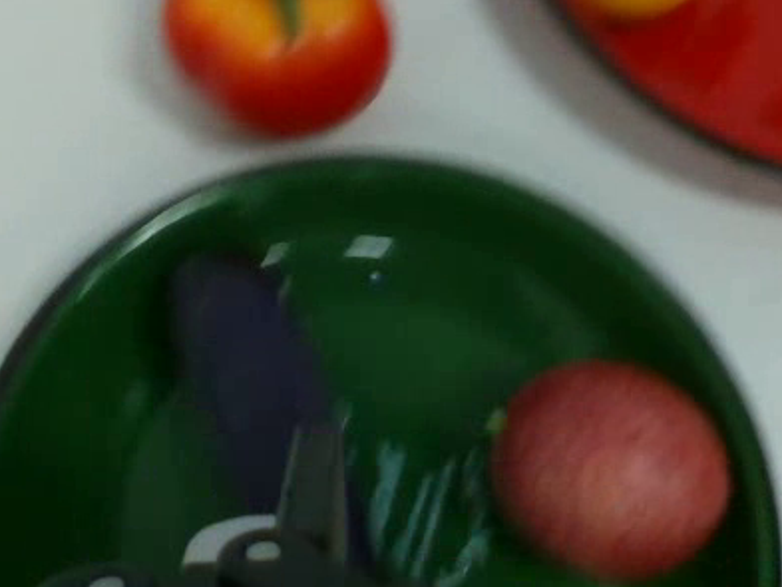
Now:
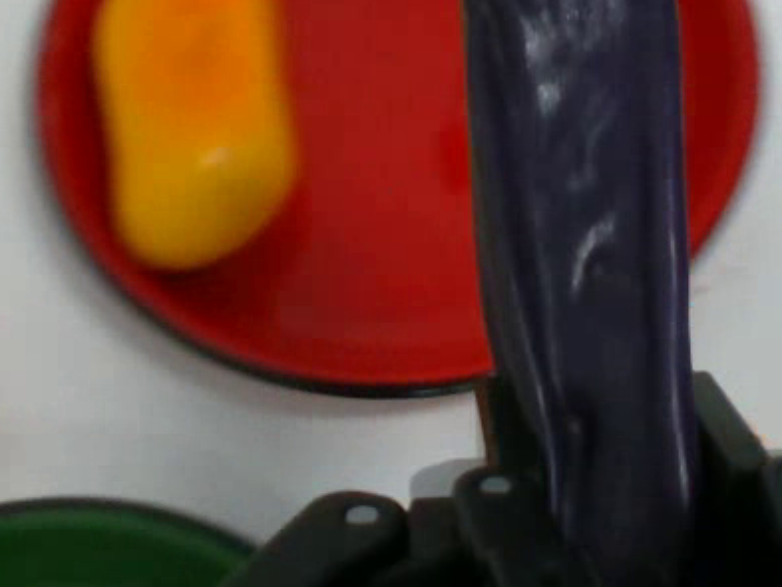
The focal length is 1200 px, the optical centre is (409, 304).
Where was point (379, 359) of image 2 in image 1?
[763, 149]
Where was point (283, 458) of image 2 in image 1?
[645, 213]
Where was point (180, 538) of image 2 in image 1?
[577, 237]
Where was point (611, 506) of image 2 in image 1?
out of view
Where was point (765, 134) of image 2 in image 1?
out of view
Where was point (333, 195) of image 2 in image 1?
out of view
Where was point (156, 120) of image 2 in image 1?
out of view
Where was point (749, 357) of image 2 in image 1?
out of view
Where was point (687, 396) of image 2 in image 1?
out of view
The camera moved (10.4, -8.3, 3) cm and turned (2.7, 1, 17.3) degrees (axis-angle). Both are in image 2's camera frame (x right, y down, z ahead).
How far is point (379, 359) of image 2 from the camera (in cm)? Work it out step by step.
In image 1: (763, 149)
Lens distortion: small
With the camera's turn undone = (763, 149) rotated by (-2.7, -1, -17.3) degrees = (685, 112)
Shift in x = 685 - 379 = 306 px
Pixels from centre = 685 - 409 = 276 px
Depth = (focal length * move right - pixels from centre * move ahead) / shift = (1200 * 10.4 - 276 * 3) / 306 = (12480 - 828) / 306 = 11652 / 306 = 38.1 cm
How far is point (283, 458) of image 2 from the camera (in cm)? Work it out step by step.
In image 1: (645, 213)
Lens distortion: small
With the camera's turn undone = (645, 213) rotated by (-2.7, -1, -17.3) degrees = (594, 207)
Shift in x = 594 - 283 = 311 px
Pixels from centre = 594 - 409 = 185 px
Depth = (focal length * move right - pixels from centre * move ahead) / shift = (1200 * 10.4 - 185 * 3) / 311 = (12480 - 555) / 311 = 11925 / 311 = 38.3 cm
